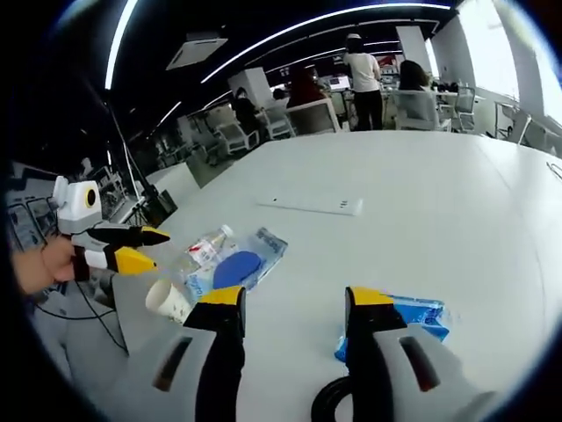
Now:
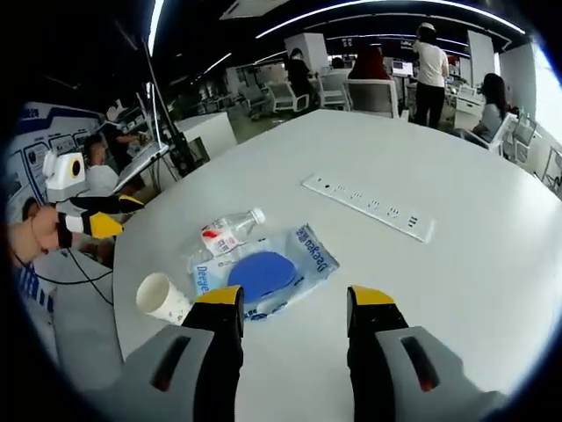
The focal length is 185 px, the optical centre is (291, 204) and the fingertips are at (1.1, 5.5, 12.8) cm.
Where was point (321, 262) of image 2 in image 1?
[276, 247]
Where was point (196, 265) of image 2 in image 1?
[188, 274]
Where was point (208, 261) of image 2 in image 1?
[197, 270]
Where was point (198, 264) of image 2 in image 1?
[189, 273]
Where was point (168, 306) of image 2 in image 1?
[172, 298]
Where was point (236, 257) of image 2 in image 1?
[217, 262]
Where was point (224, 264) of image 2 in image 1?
[209, 269]
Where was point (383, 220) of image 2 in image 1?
[319, 209]
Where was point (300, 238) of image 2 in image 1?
[259, 236]
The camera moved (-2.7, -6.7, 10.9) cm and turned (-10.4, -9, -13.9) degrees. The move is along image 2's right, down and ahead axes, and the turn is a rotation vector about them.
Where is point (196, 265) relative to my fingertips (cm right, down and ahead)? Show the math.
Same point in image 1: (188, 274)
Lens distortion: large, but it mostly cancels out here
With the camera's turn undone = (188, 274) rotated by (10.4, 9, 13.9) degrees = (218, 214)
Shift in y = 214 - 265 = -51 px
Pixels from centre = 214 - 204 = 10 px
Depth = (focal length * move down - pixels from centre * move ahead) / shift = (185 * (-6.7) - 10 * 10.9) / (-51) = (-1239.5 - 109) / (-51) = -1348.5 / (-51) = 26.4 cm
Right of the camera ≈ -15.7 cm
Down from the camera ≈ 10.0 cm
From the fingertips = (right, down, depth) - fingertips = (-15.7, 10.0, 26.4) - (1.1, 5.5, 12.8) = (-16.8, 4.5, 13.6) cm
Between the fingers? no
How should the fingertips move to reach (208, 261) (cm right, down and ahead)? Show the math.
Same point in image 1: (197, 270)
Lens distortion: large, but it mostly cancels out here
With the camera's turn undone = (197, 270) rotated by (10.4, 9, 13.9) degrees = (226, 213)
Shift in y = 213 - 261 = -48 px
Pixels from centre = 213 - 204 = 9 px
Depth = (focal length * move down - pixels from centre * move ahead) / shift = (185 * (-6.7) - 9 * 10.9) / (-48) = (-1239.5 - 98.1) / (-48) = -1337.6 / (-48) = 27.9 cm
Right of the camera ≈ -14.1 cm
Down from the camera ≈ 9.6 cm
From the fingertips = (right, down, depth) - fingertips = (-14.1, 9.6, 27.9) - (1.1, 5.5, 12.8) = (-15.2, 4.1, 15.1) cm
Between the fingers? no
